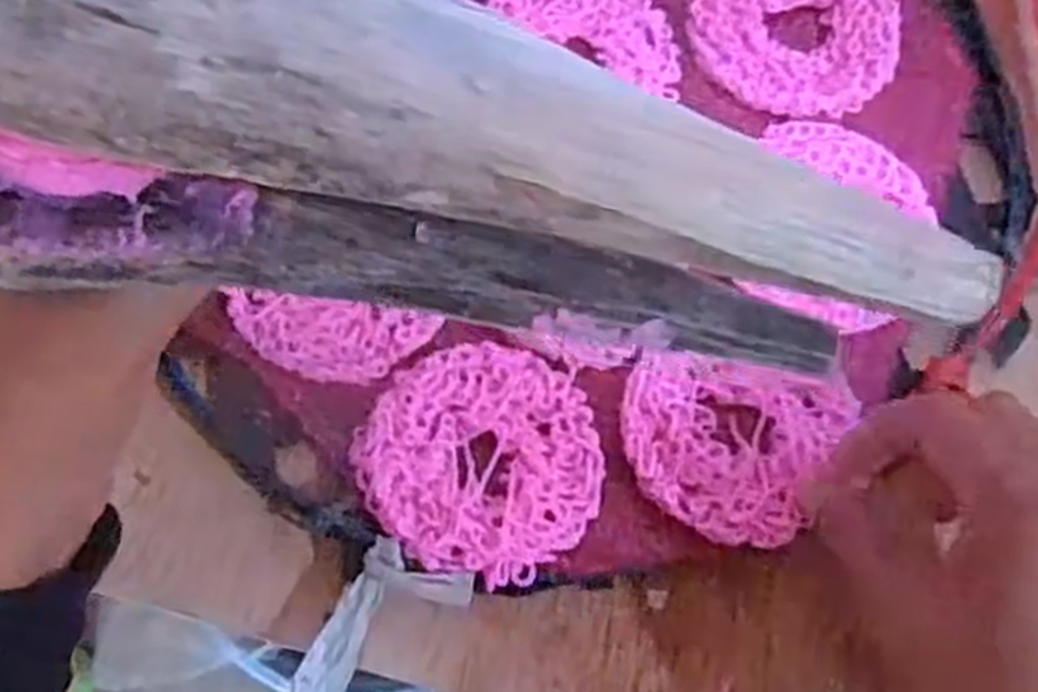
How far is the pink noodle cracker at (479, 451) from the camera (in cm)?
36.5
